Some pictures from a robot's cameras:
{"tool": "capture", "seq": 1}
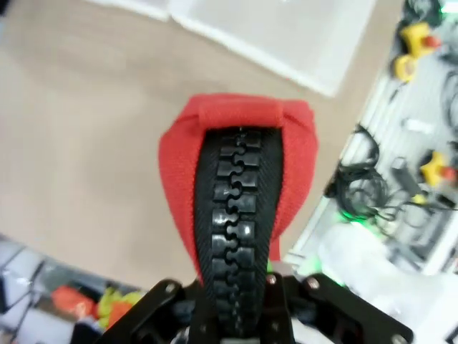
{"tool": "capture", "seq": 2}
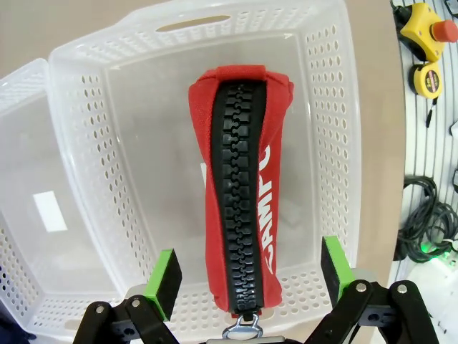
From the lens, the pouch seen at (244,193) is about 5.7 inches away.
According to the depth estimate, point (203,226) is 10.6 inches from the camera.
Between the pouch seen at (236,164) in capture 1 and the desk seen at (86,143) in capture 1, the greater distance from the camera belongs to the desk.
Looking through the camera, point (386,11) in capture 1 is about 13.0 inches away.
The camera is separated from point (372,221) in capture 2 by 11.3 inches.
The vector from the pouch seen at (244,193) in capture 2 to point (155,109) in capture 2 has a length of 5.2 inches.
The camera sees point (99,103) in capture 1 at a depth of 12.2 inches.
